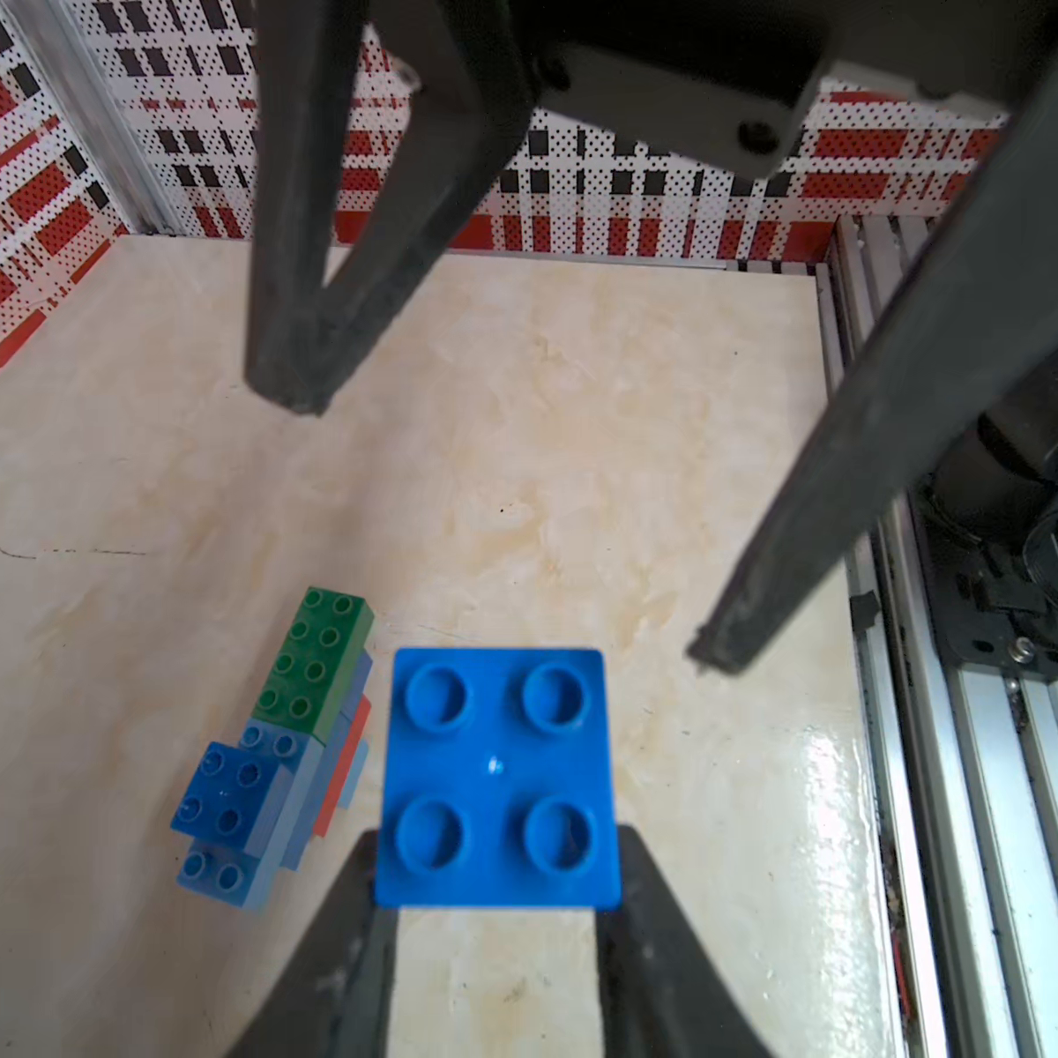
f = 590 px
From this photo, how wide is the blue toy brick at 498,765? Tell me briefly.
=> Around 1.2 in across.
Can you estimate how wide the green brick at 310,677 actually is? Answer in a sentence.
=> I'd estimate 1.5 in.
Who's farther from the camera here, the blue toy brick at 498,765 or the green brick at 310,677? Answer in a sentence.
=> I think the green brick.
